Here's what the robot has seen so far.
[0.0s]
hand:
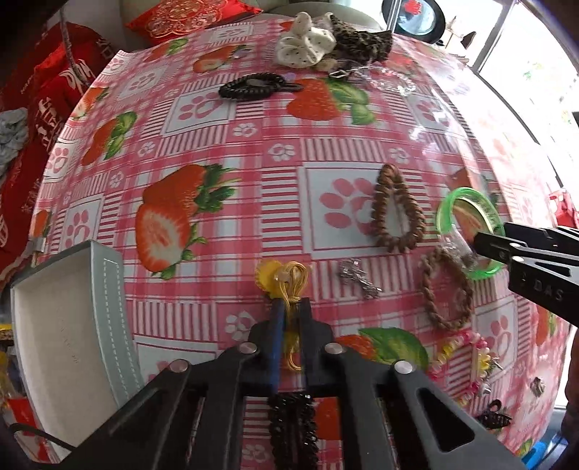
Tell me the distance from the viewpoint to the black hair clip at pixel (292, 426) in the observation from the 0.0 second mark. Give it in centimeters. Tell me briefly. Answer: About 10.2 cm from the camera.
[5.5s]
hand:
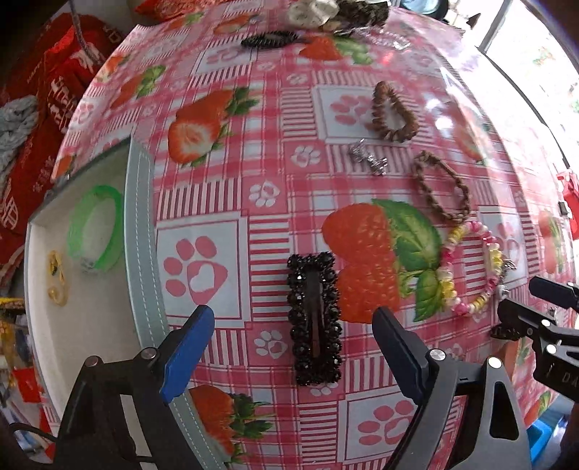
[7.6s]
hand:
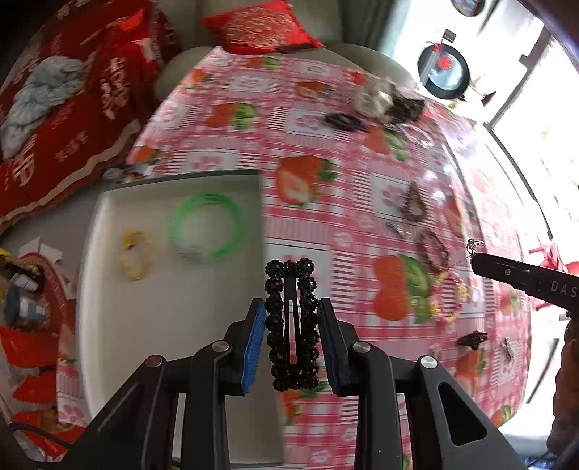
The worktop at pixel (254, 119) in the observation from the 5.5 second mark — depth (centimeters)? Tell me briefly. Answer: 15.6 cm, roughly.
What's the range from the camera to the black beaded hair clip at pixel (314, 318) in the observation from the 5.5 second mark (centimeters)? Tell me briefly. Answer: Depth: 12.0 cm.
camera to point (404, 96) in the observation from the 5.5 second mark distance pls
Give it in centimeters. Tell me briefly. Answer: Approximately 16.0 cm.
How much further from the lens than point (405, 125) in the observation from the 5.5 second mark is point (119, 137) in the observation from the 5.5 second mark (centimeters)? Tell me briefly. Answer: 2.9 cm behind.
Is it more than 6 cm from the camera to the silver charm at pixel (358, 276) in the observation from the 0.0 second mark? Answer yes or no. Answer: yes
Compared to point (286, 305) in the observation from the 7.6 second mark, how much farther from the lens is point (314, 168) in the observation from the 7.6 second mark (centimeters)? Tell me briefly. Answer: It's 15.8 cm farther away.
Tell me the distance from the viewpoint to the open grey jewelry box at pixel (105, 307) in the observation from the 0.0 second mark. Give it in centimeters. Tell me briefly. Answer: I'd estimate 10.1 cm.
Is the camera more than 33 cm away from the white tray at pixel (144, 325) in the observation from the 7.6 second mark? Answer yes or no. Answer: no
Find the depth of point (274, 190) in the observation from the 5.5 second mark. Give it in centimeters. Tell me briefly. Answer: That's 14.4 cm.
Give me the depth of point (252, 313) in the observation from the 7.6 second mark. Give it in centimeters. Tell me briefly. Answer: About 10.5 cm from the camera.
